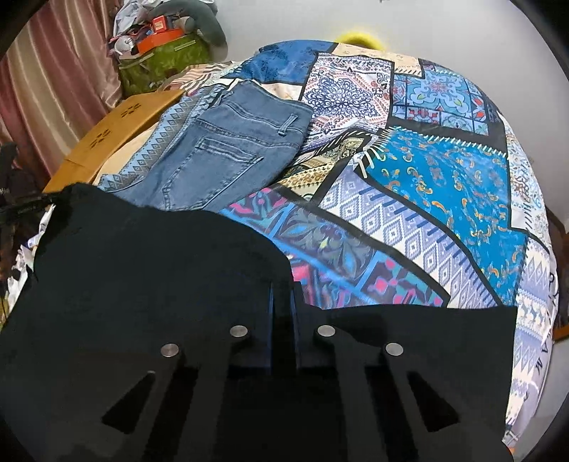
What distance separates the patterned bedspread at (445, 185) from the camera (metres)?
0.158 m
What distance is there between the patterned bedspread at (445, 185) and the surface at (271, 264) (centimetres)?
17.4 cm
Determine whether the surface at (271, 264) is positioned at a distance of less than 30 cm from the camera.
yep
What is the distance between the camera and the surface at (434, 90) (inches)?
10.4 in
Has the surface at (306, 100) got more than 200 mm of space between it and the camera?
yep
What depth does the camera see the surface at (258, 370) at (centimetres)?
6.2 cm
